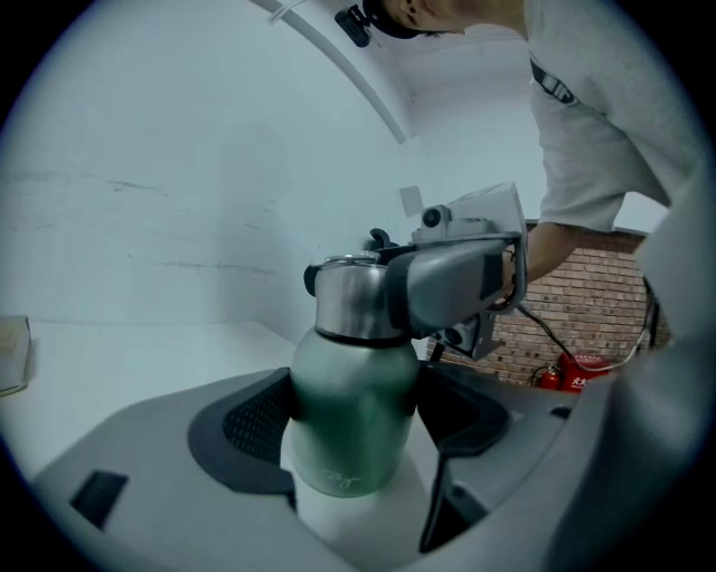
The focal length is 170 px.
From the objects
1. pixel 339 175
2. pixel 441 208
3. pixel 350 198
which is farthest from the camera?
pixel 350 198

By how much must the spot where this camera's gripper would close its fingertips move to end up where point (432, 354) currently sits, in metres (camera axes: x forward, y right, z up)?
(0.907, 0.478, -0.399)

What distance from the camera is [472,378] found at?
0.071 metres

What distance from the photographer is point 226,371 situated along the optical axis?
182 mm

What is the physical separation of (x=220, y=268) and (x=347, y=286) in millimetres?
430

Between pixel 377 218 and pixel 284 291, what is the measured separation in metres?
0.690

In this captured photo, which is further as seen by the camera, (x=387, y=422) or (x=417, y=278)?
(x=387, y=422)

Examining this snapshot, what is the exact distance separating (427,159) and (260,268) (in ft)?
5.304

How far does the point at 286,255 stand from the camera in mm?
499

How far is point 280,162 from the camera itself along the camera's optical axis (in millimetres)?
439

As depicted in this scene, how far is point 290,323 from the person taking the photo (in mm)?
518

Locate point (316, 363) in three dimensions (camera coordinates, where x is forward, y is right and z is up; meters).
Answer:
(0.079, -0.021, -0.039)

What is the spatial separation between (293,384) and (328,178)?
728mm

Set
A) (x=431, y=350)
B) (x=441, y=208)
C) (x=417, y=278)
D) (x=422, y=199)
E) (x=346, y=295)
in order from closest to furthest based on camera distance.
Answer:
1. (x=417, y=278)
2. (x=346, y=295)
3. (x=441, y=208)
4. (x=422, y=199)
5. (x=431, y=350)

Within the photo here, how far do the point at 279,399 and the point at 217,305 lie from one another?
1.314 ft

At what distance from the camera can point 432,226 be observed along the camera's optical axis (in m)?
0.147

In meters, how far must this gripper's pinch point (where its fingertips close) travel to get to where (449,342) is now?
0.082

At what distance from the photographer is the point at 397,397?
3.08 inches

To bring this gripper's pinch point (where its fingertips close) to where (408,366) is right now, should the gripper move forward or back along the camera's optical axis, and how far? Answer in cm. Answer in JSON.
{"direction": "back", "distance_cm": 2.7}

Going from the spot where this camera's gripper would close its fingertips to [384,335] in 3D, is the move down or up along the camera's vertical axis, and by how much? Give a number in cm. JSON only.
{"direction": "up", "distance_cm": 3.0}

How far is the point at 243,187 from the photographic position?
1.194 feet

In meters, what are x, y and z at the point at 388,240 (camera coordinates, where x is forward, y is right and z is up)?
(0.722, 0.132, 0.201)

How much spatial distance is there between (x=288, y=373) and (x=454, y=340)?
0.444ft

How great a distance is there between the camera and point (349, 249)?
75.0 centimetres

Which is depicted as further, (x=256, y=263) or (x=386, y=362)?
(x=256, y=263)

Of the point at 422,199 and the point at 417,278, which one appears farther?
the point at 422,199

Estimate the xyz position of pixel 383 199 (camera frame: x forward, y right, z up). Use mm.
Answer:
(986, 154, 547)
